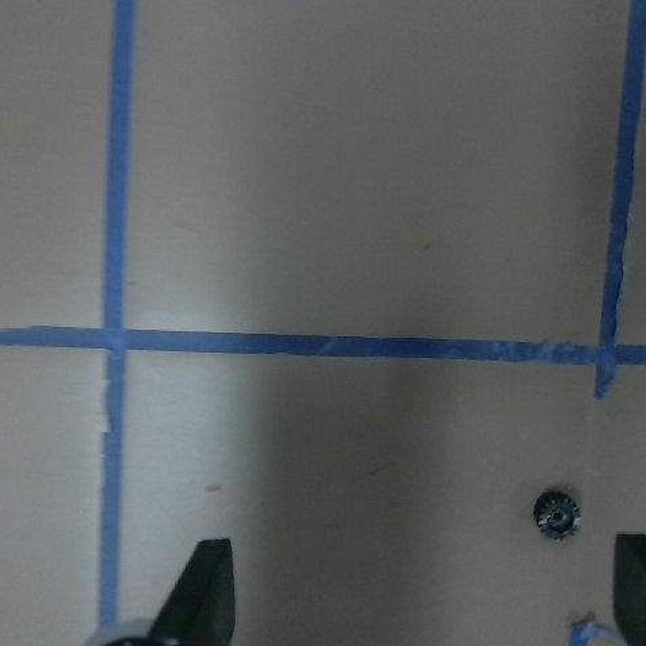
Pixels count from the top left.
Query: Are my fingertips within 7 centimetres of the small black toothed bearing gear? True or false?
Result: false
